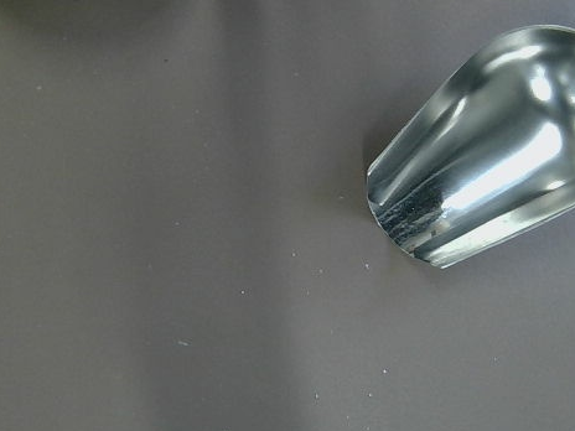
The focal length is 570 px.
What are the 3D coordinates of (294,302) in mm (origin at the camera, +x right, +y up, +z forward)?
(4, -52, 340)

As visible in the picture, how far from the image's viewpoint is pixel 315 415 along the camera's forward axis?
340 mm

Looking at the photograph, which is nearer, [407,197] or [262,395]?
[407,197]

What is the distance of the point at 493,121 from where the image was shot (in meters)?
0.300

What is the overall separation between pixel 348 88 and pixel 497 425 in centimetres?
21.6

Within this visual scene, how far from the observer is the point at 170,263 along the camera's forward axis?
1.137 ft

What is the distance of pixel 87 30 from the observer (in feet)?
1.144

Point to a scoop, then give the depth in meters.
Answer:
(504, 148), 0.301 meters

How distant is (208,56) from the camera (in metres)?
0.342

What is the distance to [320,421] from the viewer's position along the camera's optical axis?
0.340 metres

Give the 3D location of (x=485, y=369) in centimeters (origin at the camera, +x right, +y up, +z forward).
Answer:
(11.6, -9.0, 32.9)

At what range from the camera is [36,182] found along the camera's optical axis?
13.93 inches

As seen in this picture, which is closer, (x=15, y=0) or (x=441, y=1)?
(x=441, y=1)

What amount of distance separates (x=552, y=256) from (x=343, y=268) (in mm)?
122

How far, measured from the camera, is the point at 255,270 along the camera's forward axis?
341 millimetres

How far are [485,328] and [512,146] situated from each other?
10.7 centimetres

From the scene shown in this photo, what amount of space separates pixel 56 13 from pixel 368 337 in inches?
10.52

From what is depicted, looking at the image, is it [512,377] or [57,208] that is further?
[57,208]
